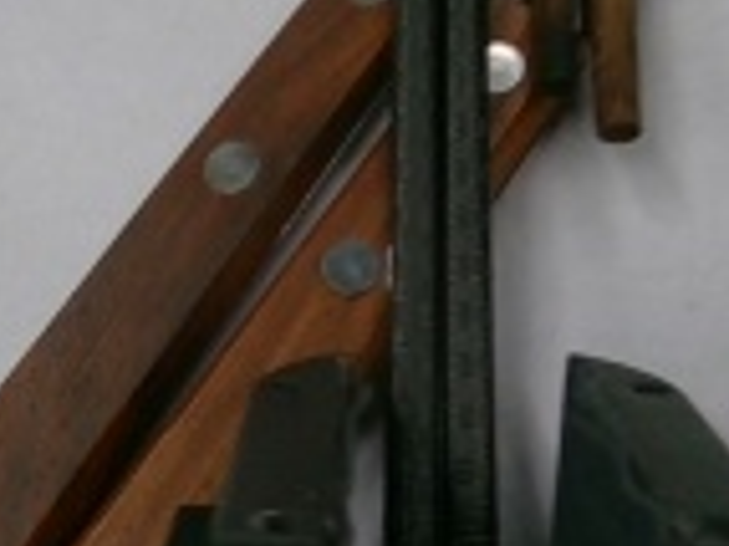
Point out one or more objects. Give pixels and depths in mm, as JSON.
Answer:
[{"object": "thin straight black stick", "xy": [440, 135], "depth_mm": 108}]

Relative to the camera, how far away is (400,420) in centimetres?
9.2

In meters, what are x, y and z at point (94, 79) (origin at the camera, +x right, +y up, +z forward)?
(-0.033, 0.023, 0.135)

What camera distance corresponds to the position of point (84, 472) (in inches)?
4.26

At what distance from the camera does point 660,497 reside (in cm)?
7.3

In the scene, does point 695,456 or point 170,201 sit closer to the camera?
point 695,456

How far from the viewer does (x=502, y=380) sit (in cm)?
11.8

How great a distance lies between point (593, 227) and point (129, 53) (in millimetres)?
59

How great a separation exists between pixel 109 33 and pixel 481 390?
2.85 inches

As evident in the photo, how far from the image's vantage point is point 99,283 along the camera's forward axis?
115 mm

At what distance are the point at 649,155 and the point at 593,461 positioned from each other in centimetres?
5.3

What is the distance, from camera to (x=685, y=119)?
4.99 inches

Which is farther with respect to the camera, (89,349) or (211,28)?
(211,28)

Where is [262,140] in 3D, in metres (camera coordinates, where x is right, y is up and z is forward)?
(-0.011, 0.014, 0.120)

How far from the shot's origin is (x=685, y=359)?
0.383ft

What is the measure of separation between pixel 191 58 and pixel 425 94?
3.6 centimetres

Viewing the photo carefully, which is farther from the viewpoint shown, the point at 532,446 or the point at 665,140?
the point at 665,140

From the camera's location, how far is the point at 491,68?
117 millimetres
